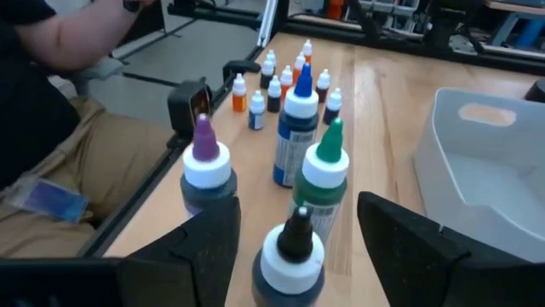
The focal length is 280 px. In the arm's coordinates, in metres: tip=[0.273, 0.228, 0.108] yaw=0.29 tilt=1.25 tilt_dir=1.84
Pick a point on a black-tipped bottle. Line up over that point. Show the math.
Black-tipped bottle: at (281, 290)
Where the gripper would land: (300, 203)
Error right in the picture ≈ -0.006 m
Error up in the picture ≈ -0.016 m
Picture right, in the arm's axes = (cos(yaw), sin(yaw)) = (cos(0.29), sin(0.29)) = (0.958, 0.286)
Picture up, in the arm's axes = (-sin(yaw), cos(yaw)) = (-0.286, 0.958)
Move = error right × picture right + error up × picture up = -0.006 × (0.958, 0.286) + (-0.016) × (-0.286, 0.958) = (-0.001, -0.017) m
New position = tip + move = (0.273, 0.228) + (-0.001, -0.017) = (0.272, 0.211) m
Length of the move = √((-0.001)² + (-0.017)²) = 0.017 m
Lined up before moving (within 0.02 m)? 0.017 < 0.02, so yes
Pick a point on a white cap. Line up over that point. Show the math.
White cap: at (292, 277)
Where the gripper would land: (300, 203)
Error right in the picture ≈ -0.001 m
Error up in the picture ≈ -0.015 m
Picture right, in the arm's axes = (cos(yaw), sin(yaw)) = (cos(0.29), sin(0.29)) = (0.958, 0.286)
Picture up, in the arm's axes = (-sin(yaw), cos(yaw)) = (-0.286, 0.958)
Move = error right × picture right + error up × picture up = -0.001 × (0.958, 0.286) + (-0.015) × (-0.286, 0.958) = (0.003, -0.015) m
New position = tip + move = (0.273, 0.228) + (0.003, -0.015) = (0.276, 0.213) m
Length of the move = √(0.003² + (-0.015)²) = 0.015 m
Lined up before moving (within 0.02 m)? 0.015 < 0.02, so yes
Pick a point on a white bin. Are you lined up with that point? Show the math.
White bin: at (479, 158)
Where the gripper would land: (300, 203)
Error right in the picture ≈ 0.245 m
Error up in the picture ≈ 0.182 m
Picture right, in the arm's axes = (cos(yaw), sin(yaw)) = (cos(0.29), sin(0.29)) = (0.958, 0.286)
Picture up, in the arm's axes = (-sin(yaw), cos(yaw)) = (-0.286, 0.958)
Move = error right × picture right + error up × picture up = 0.245 × (0.958, 0.286) + 0.182 × (-0.286, 0.958) = (0.183, 0.244) m
New position = tip + move = (0.273, 0.228) + (0.183, 0.244) = (0.456, 0.472) m
Length of the move = √(0.183² + 0.244²) = 0.305 m
Lined up (within 0.02 m)? 0.305 ≥ 0.02, so no
